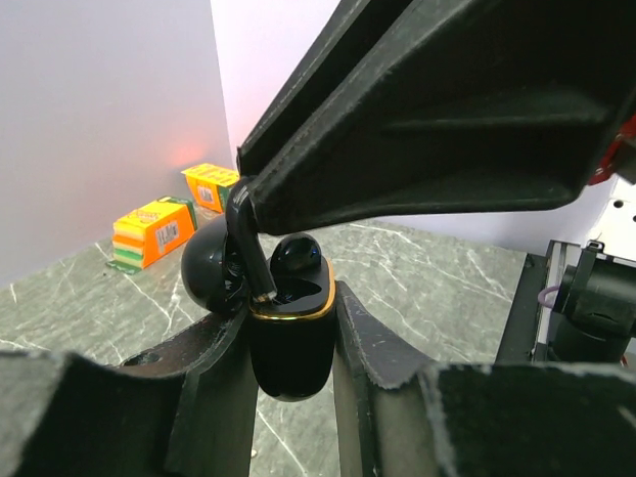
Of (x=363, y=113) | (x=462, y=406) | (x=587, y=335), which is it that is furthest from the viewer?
(x=587, y=335)

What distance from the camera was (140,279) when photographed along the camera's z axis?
639 millimetres

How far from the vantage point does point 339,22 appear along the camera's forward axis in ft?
0.297

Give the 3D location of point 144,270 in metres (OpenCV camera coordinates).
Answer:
(-0.288, 0.053, 0.659)

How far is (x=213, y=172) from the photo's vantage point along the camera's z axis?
0.865m

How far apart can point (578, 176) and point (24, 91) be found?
2.447 feet

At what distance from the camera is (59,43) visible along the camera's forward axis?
2.040 ft

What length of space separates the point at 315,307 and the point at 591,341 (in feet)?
1.333

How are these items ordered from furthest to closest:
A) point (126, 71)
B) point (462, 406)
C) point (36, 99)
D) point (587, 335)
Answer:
point (126, 71) → point (36, 99) → point (587, 335) → point (462, 406)

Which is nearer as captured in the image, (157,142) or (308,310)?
(308,310)

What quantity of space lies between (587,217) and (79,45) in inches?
34.23

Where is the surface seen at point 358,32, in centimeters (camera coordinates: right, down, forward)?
(0.9, -4.6, 8.9)

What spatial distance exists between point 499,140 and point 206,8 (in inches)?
35.23

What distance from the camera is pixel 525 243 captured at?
2.326 ft

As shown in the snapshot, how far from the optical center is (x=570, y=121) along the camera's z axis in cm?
8.4

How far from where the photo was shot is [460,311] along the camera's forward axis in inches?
21.25

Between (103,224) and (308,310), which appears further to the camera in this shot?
(103,224)

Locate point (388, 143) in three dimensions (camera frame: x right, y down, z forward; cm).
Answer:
(1.5, -2.0, 8.7)

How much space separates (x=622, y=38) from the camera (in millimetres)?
75

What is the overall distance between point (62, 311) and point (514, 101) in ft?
2.141

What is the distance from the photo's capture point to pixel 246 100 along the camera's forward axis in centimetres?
88.7

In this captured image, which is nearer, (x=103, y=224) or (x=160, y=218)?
(x=160, y=218)
